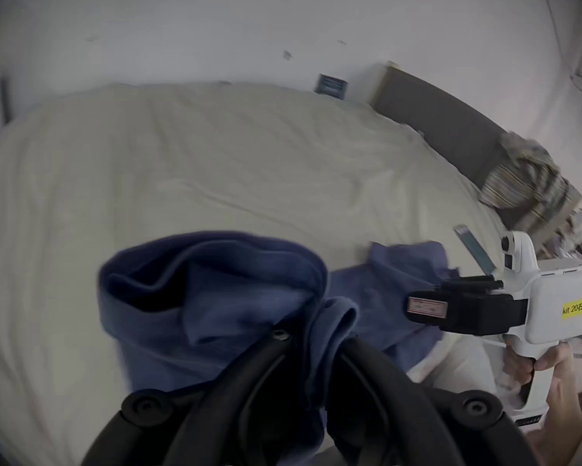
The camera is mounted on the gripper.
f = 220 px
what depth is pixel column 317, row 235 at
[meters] Its depth is about 0.335 meters.
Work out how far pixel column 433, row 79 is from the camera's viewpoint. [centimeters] I'd say 110.7 centimeters.
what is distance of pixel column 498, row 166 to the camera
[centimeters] Its depth is about 50.9 centimeters.
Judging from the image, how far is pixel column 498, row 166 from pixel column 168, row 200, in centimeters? approx 95.6 centimeters
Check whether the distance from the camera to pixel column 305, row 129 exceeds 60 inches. Nope
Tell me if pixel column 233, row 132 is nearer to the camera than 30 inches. Yep
